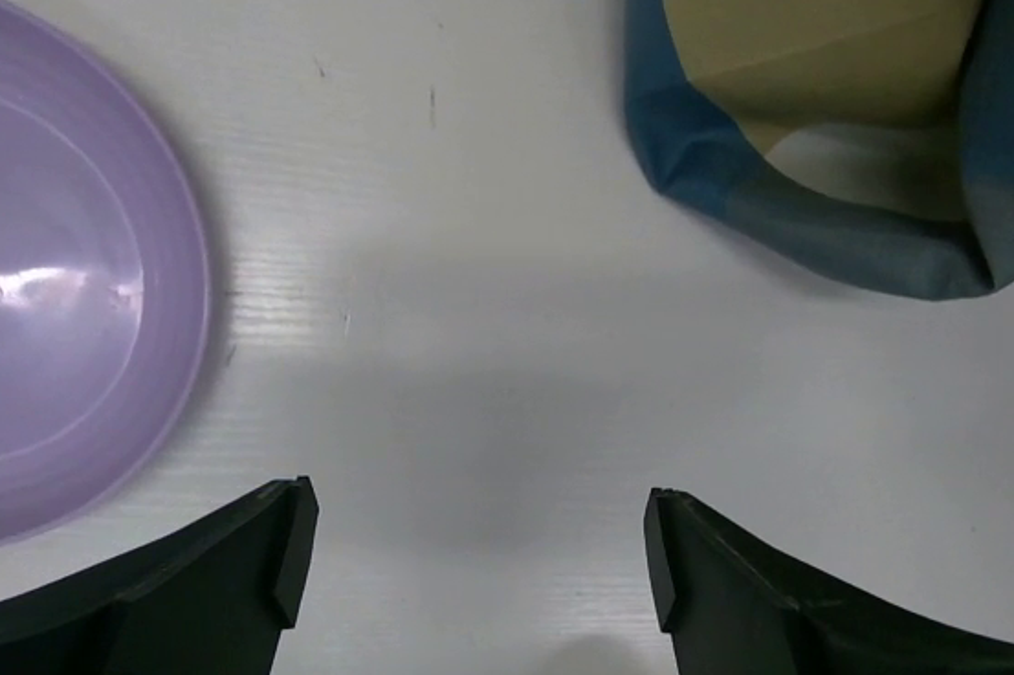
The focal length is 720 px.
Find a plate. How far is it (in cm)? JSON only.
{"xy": [28, 325], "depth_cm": 27.6}
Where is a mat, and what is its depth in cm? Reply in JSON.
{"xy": [835, 215], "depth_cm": 28.1}
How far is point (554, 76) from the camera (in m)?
0.302
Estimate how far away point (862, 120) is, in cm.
29.0
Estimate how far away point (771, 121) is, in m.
0.305
